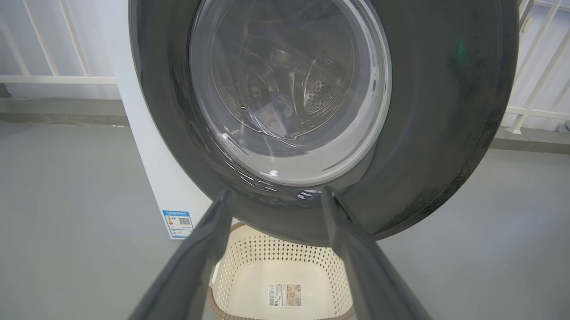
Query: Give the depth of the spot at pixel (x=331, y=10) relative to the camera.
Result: 31.2 cm.
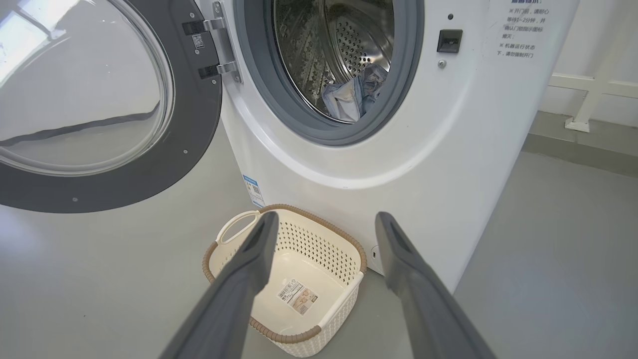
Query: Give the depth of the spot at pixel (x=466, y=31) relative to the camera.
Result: 22.4 cm.
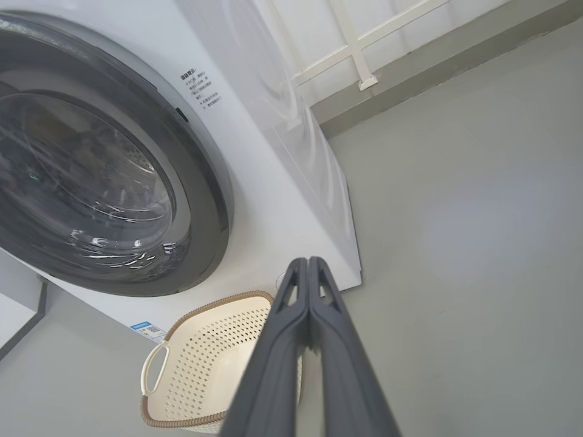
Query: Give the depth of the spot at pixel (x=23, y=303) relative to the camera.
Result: 138.1 cm.
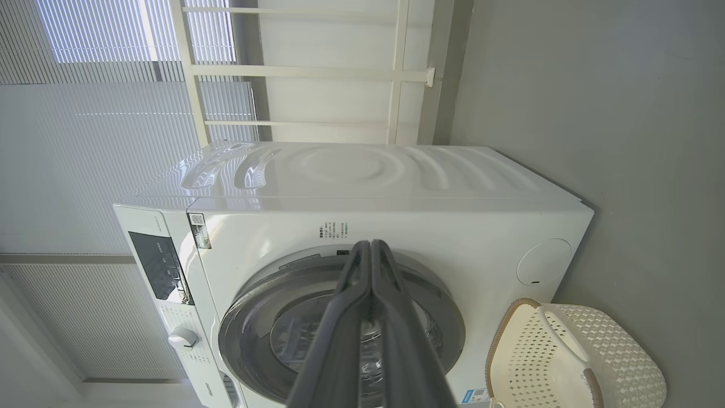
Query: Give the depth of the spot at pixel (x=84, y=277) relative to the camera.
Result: 139.2 cm.
